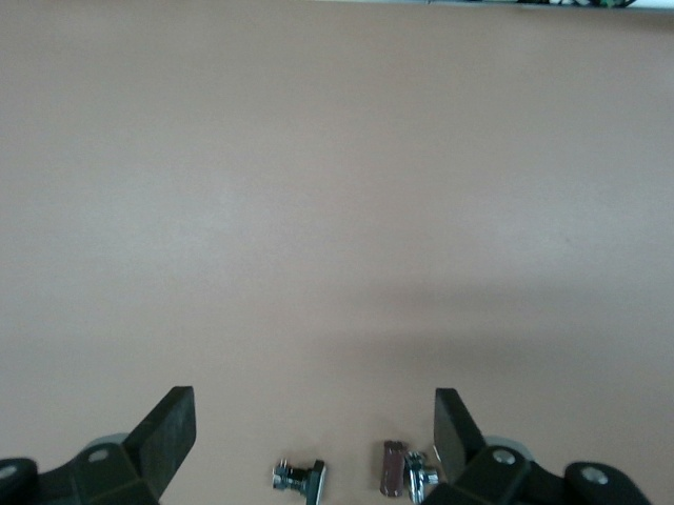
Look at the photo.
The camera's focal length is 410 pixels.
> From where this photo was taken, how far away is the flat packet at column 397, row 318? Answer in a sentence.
I can't find the flat packet in this picture.
> At which pixel can you see the brown table, and how far away, in cm?
column 337, row 210, 53.0 centimetres
